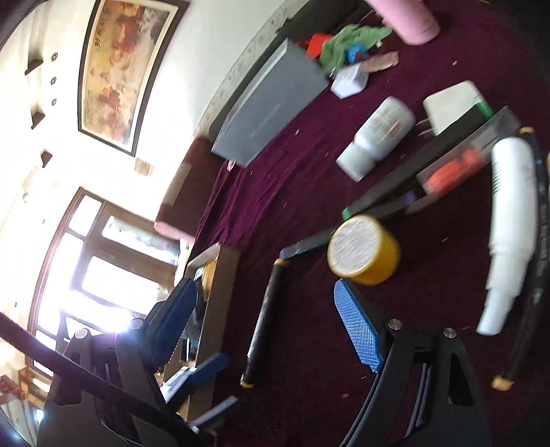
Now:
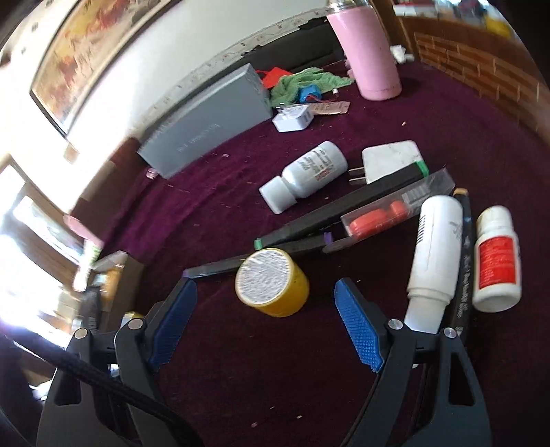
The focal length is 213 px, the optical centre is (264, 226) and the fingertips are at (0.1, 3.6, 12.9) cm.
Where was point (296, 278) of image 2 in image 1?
[384, 243]
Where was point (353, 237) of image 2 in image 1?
[434, 194]
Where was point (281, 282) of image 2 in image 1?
[370, 249]
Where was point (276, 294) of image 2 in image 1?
[367, 262]
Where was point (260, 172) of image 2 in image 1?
[334, 142]
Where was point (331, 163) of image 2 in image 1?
[398, 120]
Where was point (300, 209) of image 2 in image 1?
[380, 172]
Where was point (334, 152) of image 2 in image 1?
[398, 108]
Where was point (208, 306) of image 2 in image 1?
[304, 283]
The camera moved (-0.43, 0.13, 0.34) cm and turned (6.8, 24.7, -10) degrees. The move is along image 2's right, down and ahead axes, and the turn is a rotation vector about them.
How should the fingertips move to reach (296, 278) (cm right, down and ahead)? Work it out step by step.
Match in image 1: (384, 243)
Lens distortion: too large to triangulate
Depth by eye ≈ 12.2 cm
Right of the camera = (x − centre x) × depth ÷ focal length = (296 − 264) × 12.2 ÷ 213 = 1.8 cm
Down from the camera = (y − centre y) × depth ÷ focal length = (278 − 226) × 12.2 ÷ 213 = 3.0 cm
Offset = (right, down, depth) − fingertips = (1.8, 3.0, 12.2) − (0.1, 3.6, 12.9) = (1.7, -0.6, -0.7) cm
Between the fingers? yes
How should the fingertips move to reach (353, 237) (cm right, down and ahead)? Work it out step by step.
Match in image 1: (434, 194)
Lens distortion: too large to triangulate
Depth by eye ≈ 13.4 cm
Right of the camera ≈ 6.0 cm
Down from the camera ≈ 0.8 cm
Offset = (right, down, depth) − fingertips = (6.0, 0.8, 13.4) − (0.1, 3.6, 12.9) = (5.9, -2.8, 0.5) cm
Between the fingers? no
